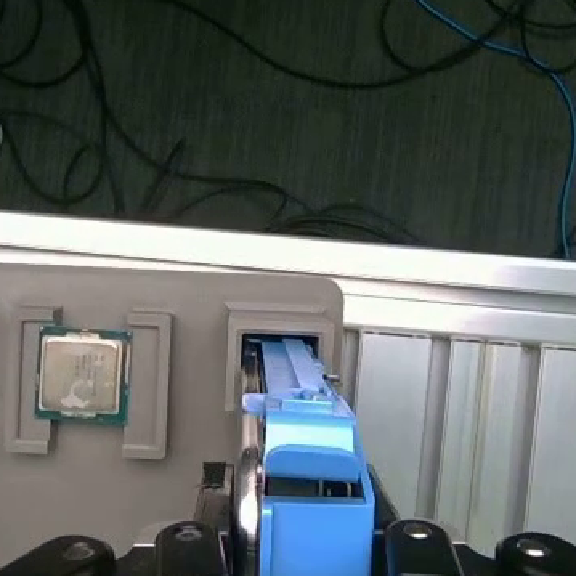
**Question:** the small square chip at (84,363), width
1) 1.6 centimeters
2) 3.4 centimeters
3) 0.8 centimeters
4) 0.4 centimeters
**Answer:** 2

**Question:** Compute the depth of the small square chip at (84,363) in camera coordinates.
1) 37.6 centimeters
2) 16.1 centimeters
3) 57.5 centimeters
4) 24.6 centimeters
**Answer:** 4

